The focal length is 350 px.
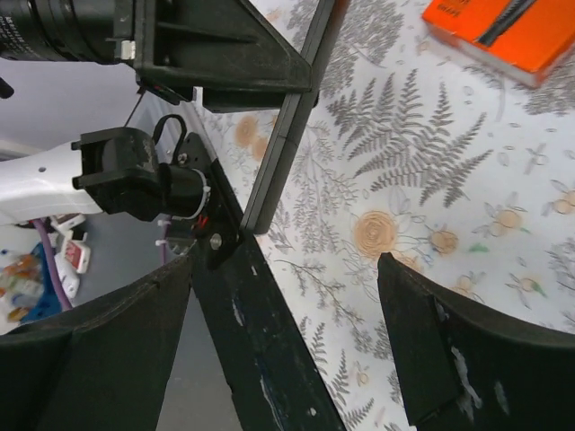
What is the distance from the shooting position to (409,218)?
0.900ft

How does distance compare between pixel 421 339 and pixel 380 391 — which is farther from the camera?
pixel 380 391

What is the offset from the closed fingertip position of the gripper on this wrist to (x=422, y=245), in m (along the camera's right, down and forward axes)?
(0.103, 0.001, 0.115)

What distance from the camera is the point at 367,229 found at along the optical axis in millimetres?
298

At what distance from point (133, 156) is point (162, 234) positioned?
0.637ft

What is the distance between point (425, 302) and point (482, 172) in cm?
18.4

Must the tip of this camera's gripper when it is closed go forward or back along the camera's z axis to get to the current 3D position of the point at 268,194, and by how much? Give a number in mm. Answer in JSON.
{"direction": "forward", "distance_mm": 40}

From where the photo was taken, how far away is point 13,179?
0.336 metres

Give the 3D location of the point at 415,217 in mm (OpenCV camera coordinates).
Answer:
(98, -1, 271)

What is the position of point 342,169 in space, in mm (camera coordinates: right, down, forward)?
(50, -46, 323)

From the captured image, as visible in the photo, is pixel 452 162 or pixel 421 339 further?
pixel 452 162

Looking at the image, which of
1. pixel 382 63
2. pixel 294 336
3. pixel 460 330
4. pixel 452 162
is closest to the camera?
pixel 460 330

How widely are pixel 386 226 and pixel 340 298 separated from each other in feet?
0.242

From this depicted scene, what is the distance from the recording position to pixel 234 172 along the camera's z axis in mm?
428

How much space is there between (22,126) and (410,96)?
62.8 centimetres

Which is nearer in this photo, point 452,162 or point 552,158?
point 552,158

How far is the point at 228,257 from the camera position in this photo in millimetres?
418

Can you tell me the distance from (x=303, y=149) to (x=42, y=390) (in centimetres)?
32.1

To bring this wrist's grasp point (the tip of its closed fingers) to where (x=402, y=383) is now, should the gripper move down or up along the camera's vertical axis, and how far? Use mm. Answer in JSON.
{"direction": "down", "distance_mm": 36}

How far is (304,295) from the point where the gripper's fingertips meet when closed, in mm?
192

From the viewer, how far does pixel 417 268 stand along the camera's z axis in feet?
0.872

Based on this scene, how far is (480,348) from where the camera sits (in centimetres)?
7.0

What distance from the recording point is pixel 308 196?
34.6 cm

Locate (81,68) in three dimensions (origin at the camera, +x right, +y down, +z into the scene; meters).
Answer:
(-0.334, -0.244, 0.564)

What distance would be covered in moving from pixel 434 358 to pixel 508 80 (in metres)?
0.229

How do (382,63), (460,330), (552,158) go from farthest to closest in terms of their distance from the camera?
(382,63)
(552,158)
(460,330)

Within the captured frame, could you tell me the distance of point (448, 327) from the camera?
84 mm
